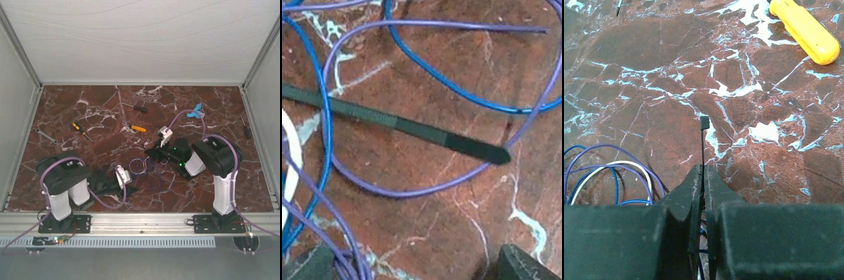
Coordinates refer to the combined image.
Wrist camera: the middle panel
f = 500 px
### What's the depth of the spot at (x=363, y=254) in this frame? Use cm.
15.3 cm

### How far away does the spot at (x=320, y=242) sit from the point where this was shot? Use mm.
156 mm

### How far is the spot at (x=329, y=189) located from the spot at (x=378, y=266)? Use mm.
32 mm

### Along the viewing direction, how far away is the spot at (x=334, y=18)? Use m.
0.204 m

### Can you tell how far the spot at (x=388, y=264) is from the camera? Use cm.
15.1 cm

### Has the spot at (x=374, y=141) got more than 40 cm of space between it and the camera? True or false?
false

